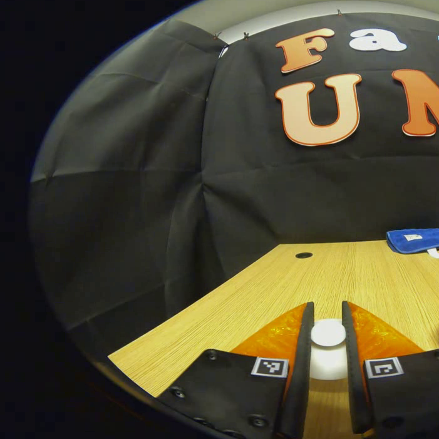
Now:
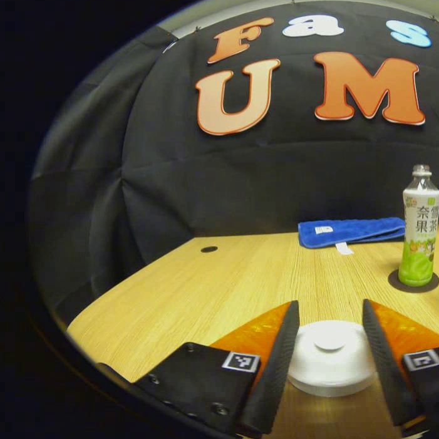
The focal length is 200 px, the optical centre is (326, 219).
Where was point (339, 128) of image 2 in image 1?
[423, 144]
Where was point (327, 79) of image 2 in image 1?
[408, 97]
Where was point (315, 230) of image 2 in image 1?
[406, 238]
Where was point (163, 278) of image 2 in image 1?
[266, 282]
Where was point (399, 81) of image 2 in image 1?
out of view
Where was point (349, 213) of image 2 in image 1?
[430, 222]
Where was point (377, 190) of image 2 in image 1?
out of view
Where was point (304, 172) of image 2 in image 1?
[396, 184]
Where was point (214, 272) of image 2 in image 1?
[323, 275]
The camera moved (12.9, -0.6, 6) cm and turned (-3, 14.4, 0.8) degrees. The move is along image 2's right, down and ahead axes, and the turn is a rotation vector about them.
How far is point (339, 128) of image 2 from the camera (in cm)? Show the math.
Same point in image 1: (423, 144)
Lens distortion: too large to triangulate
Depth ≈ 53.5 cm
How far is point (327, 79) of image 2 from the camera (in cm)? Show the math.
Same point in image 1: (408, 97)
Lens distortion: too large to triangulate
Depth ≈ 47.1 cm
